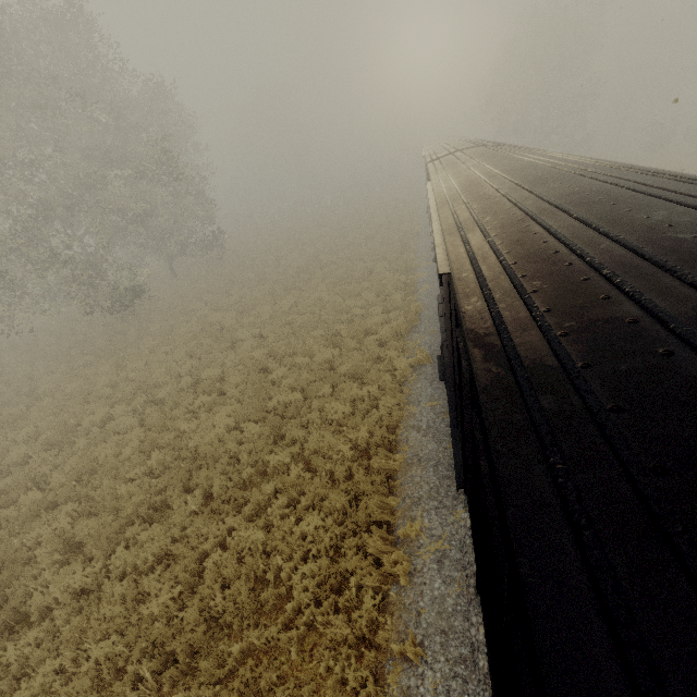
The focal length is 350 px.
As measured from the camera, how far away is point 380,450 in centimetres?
825

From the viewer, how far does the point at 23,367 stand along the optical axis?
707 inches

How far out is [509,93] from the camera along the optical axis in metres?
34.3

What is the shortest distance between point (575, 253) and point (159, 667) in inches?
326

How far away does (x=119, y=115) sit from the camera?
63.3 feet

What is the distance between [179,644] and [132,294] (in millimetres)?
19739

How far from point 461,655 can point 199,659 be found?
4.11 meters

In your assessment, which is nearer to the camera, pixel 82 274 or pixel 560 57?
pixel 82 274

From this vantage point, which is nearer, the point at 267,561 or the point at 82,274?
the point at 267,561

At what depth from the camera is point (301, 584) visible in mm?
6188

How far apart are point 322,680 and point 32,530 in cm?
814

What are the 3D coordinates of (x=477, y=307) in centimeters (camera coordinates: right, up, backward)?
(104, 33, -280)

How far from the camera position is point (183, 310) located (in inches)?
804

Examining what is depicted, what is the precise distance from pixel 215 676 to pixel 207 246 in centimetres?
2710

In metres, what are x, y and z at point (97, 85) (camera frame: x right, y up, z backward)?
(-13.90, 14.56, -19.30)

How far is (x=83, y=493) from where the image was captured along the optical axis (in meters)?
9.41

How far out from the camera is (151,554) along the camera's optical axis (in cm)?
743

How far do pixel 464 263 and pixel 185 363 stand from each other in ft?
46.4

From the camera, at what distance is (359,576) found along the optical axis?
6.17 meters

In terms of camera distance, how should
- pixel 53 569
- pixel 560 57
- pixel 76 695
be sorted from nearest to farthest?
pixel 76 695 → pixel 53 569 → pixel 560 57

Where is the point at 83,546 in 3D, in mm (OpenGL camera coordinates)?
(-6284, -4684, -8258)

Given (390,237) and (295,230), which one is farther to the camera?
(295,230)

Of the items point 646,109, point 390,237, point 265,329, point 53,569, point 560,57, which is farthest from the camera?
point 646,109
